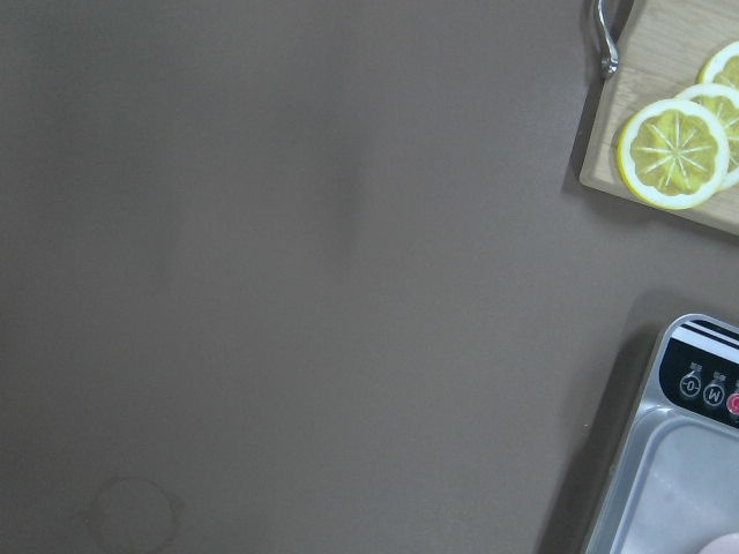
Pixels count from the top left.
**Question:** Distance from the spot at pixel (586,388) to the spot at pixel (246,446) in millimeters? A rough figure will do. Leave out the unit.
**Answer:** 190

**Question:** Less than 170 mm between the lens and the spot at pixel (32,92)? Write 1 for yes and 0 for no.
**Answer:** 0

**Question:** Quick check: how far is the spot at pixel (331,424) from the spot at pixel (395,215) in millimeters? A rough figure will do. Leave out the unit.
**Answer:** 118

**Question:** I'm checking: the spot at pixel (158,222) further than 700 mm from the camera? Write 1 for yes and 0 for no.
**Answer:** 0

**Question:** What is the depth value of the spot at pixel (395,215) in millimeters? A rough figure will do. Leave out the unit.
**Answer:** 293

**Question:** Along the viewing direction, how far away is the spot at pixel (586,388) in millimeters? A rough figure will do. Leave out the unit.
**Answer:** 303

